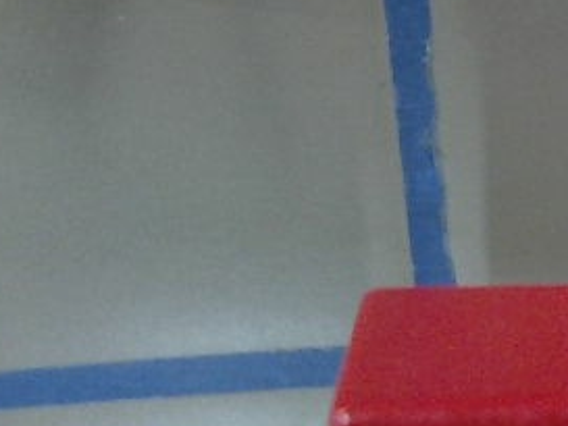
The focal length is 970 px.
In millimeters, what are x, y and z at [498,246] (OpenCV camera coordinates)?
(54, 9, 243)

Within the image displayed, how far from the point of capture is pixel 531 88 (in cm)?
23.1

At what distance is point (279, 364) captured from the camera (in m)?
0.26

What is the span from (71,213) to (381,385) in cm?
15.4

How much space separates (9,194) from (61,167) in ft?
0.05

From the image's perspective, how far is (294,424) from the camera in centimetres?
26.7

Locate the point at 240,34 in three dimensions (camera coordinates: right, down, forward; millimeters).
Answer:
(-11, -44, 243)

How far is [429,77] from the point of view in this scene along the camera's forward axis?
236mm

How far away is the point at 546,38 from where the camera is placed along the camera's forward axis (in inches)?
8.93

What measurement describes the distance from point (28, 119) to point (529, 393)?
0.17 metres

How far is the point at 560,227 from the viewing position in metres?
0.24

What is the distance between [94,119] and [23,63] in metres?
0.02

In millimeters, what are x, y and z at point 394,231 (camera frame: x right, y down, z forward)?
(28, 5, 248)

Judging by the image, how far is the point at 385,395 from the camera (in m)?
0.12

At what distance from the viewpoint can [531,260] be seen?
242 mm

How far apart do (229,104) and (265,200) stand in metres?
0.03

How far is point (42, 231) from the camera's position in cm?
26.8
